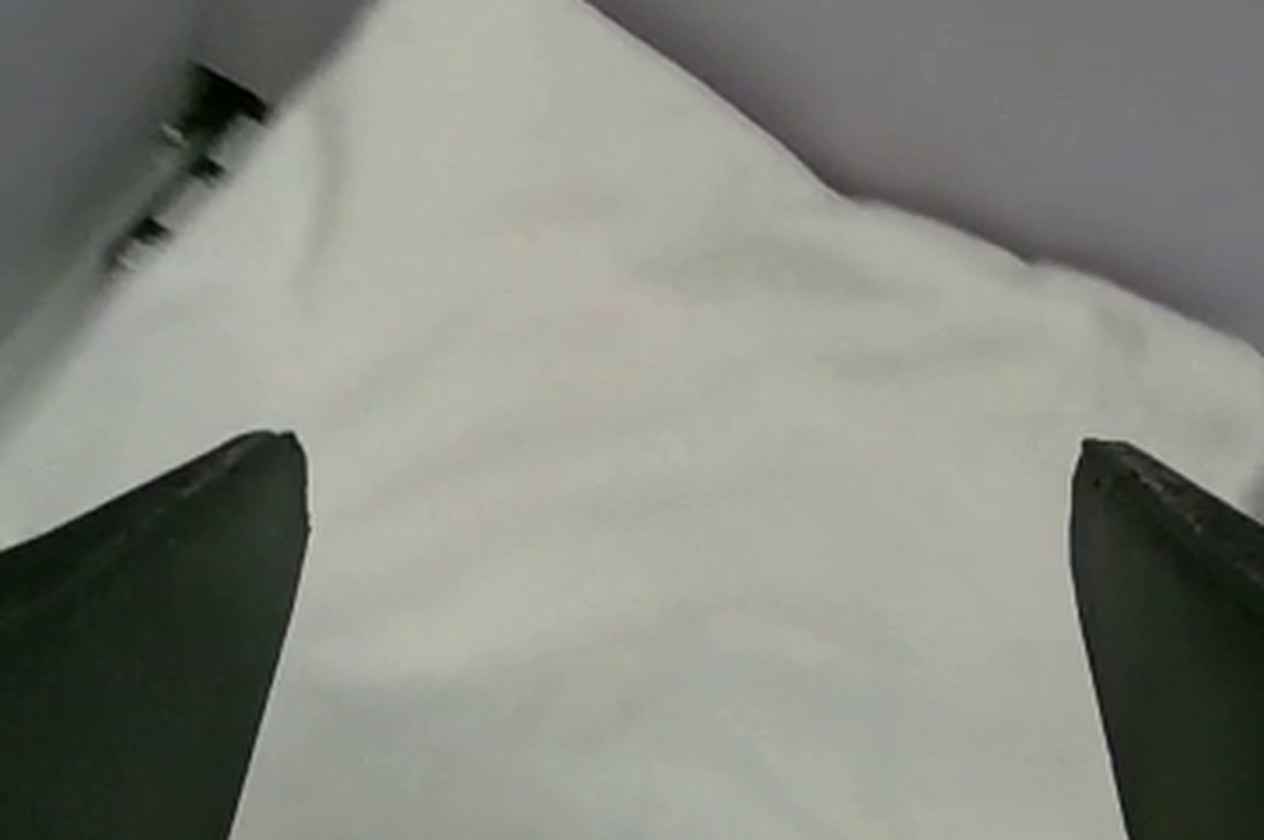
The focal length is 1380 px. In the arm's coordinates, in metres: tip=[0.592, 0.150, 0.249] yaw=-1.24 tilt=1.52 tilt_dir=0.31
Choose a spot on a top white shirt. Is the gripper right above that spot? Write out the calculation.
Top white shirt: at (653, 512)
Where the gripper would land: (380, 807)
Offset right in the image ≈ 0.045 m
Offset up in the image ≈ 0.062 m
Image right, in the arm's axes = (cos(yaw), sin(yaw)) = (cos(-1.24), sin(-1.24)) = (0.325, -0.946)
Image up, in the arm's axes = (-sin(yaw), cos(yaw)) = (0.946, 0.325)
Move = offset right × image right + offset up × image up = 0.045 × (0.325, -0.946) + 0.062 × (0.946, 0.325) = (0.073, -0.022) m
Goal = tip + move = (0.592, 0.150) + (0.073, -0.022) = (0.665, 0.128) m
Distance to move = √(0.073² + (-0.022)²) = 0.076 m
Lined up (within 0.02 m)? 0.076 ≥ 0.02, so no
